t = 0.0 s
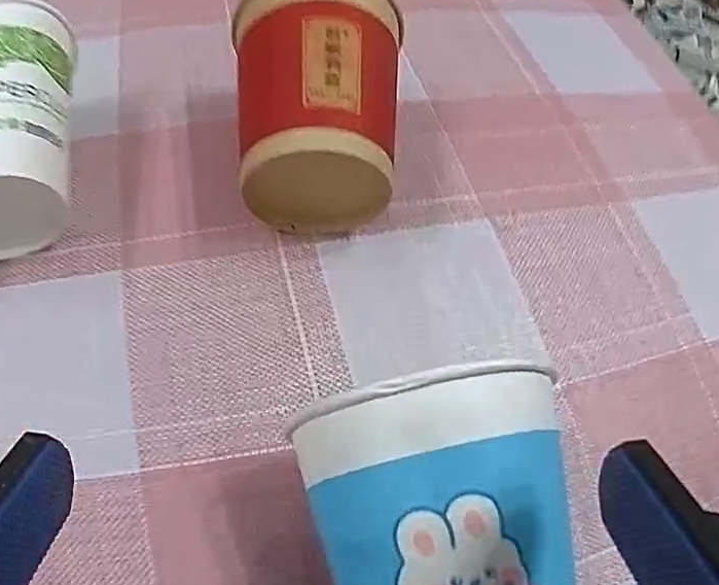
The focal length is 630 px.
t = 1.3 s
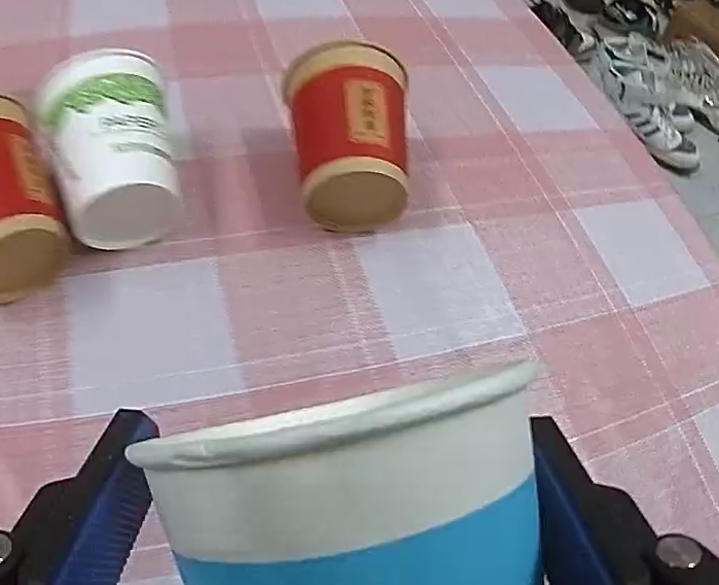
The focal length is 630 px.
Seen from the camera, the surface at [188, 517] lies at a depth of seventy-seven millimetres.
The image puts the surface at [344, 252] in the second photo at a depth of three hundred thirty millimetres.
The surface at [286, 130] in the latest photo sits three hundred seventy-nine millimetres from the camera.
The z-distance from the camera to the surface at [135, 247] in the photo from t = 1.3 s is three hundred six millimetres.
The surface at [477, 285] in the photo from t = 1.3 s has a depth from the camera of three hundred thirty-four millimetres.
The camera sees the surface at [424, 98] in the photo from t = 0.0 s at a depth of two hundred ninety-four millimetres.
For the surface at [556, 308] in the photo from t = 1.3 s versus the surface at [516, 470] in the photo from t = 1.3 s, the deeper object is the surface at [556, 308] in the photo from t = 1.3 s.
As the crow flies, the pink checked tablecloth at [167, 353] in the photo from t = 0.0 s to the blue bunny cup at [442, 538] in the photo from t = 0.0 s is one hundred nineteen millimetres.
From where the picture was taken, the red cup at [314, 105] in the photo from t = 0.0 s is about one hundred ninety-nine millimetres away.
